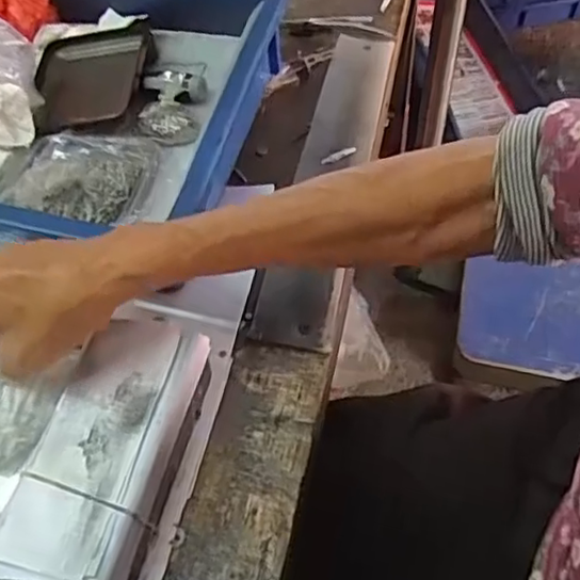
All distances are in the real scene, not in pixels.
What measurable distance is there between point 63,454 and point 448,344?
3.063ft

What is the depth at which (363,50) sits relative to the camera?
0.603 m

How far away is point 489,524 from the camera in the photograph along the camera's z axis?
0.550 m

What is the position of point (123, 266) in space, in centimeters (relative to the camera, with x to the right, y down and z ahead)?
(-7.8, -1.2, 31.3)

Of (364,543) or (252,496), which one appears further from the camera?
(364,543)

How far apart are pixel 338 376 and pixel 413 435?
1.882 feet

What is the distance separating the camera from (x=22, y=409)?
0.372 m

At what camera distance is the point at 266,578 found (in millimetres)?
336

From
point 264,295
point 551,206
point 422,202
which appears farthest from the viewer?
point 264,295

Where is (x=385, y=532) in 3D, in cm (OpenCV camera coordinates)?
(7.7, 19.4, 56.7)

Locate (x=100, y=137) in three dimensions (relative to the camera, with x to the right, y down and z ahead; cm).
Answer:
(-14.8, -12.1, 50.9)

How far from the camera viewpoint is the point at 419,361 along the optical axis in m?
1.176

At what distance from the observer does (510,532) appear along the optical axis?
0.540 metres

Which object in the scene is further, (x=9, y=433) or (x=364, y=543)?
(x=364, y=543)

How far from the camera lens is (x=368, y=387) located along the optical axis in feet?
3.683

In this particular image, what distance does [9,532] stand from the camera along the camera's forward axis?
30.8 cm

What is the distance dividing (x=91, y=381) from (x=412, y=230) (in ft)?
0.599

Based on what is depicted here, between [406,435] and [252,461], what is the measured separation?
0.691ft

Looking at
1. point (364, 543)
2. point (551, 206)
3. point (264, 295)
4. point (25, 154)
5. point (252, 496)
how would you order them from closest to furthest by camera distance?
point (551, 206), point (252, 496), point (264, 295), point (25, 154), point (364, 543)

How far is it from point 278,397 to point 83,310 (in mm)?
129

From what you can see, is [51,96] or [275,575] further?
[51,96]

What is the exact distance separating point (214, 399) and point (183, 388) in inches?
1.68

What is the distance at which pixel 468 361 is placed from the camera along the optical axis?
3.438ft
